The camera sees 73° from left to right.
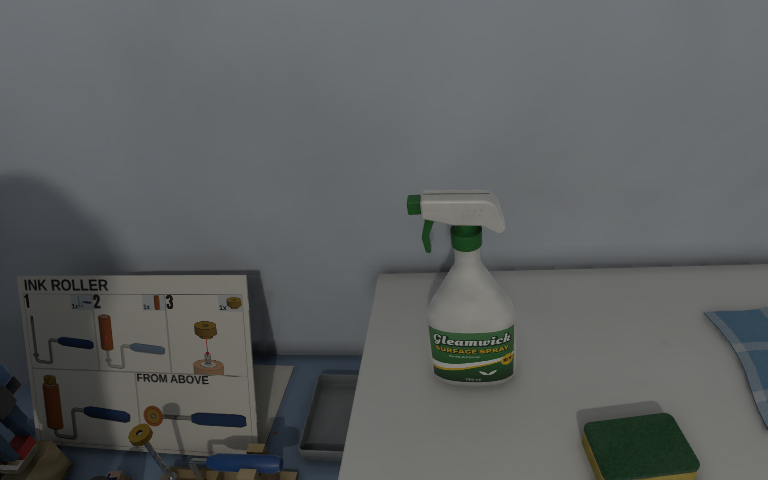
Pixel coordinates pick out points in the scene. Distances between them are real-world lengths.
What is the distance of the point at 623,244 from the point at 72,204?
0.87 m

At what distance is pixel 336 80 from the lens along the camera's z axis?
0.68 metres

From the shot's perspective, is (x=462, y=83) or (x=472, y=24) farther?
(x=462, y=83)

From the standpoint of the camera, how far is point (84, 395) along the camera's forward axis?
886 mm

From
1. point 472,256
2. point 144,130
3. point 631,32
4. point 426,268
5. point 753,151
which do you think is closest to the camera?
point 472,256

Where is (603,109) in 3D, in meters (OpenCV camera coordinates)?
(0.277, -0.164, 0.657)

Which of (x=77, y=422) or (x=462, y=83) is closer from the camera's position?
(x=462, y=83)

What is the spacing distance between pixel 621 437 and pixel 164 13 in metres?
0.72

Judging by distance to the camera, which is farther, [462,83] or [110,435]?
[110,435]

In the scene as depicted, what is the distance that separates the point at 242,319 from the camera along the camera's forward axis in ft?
2.66

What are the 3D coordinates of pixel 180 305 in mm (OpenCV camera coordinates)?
(-324, 104, 829)

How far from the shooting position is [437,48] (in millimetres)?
637

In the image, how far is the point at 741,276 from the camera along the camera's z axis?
0.75 m

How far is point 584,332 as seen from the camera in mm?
703

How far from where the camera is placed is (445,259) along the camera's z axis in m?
0.83

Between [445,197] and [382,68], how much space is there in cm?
23.2

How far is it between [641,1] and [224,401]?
0.80m

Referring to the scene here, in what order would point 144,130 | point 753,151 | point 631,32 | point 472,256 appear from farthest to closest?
1. point 144,130
2. point 753,151
3. point 631,32
4. point 472,256

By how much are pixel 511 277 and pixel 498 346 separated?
22.3 centimetres

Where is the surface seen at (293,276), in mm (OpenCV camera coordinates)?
(-155, 63, 894)

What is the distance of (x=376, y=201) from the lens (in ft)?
2.56

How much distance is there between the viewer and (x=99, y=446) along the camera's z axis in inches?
35.14

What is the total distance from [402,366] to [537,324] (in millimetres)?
198
